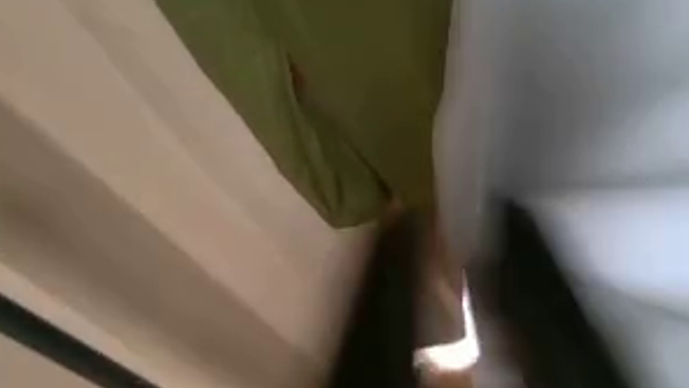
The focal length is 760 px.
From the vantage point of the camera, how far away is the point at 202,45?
0.612 metres

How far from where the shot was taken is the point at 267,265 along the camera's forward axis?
92.0 cm

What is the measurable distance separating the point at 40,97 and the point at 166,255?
22.9 centimetres

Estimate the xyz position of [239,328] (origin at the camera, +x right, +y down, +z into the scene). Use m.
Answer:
(-0.130, 0.168, 0.955)

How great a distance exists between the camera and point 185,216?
0.828 meters

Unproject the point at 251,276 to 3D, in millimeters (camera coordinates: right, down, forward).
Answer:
(-111, 100, 927)

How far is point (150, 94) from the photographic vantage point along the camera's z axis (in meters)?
0.694

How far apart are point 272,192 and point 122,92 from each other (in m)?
0.181

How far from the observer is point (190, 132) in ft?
2.404

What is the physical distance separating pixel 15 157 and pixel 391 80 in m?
0.331

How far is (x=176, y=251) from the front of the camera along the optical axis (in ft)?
2.794

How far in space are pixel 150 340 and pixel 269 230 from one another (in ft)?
0.576

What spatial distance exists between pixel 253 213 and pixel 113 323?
0.185m

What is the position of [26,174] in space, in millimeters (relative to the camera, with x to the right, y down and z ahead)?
(-276, -16, 690)

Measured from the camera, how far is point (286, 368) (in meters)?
1.047

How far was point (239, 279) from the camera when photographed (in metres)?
0.925

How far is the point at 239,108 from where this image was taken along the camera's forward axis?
66.1cm
